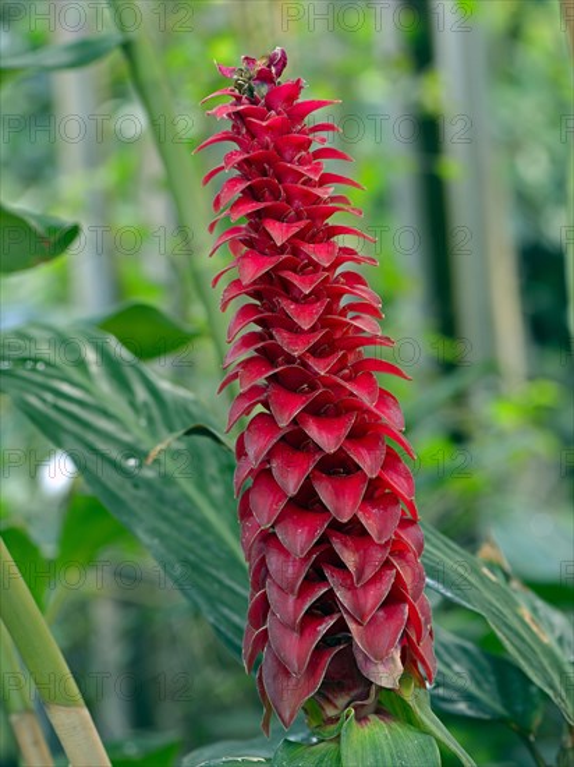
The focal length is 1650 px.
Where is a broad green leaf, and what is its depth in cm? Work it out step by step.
Position in the image: (484, 685)
Edge pixels: (436, 656), (538, 718)
Size in the image = √((538 − 436)² + (718 − 656)²) = 119 px
True size ≈ 5.0 cm
Depth = focal length × true size / size in the image = 1650 × 5.0 / 119 = 69.3 cm
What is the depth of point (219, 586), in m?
0.653
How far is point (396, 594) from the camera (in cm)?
51.1
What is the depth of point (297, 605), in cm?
50.3
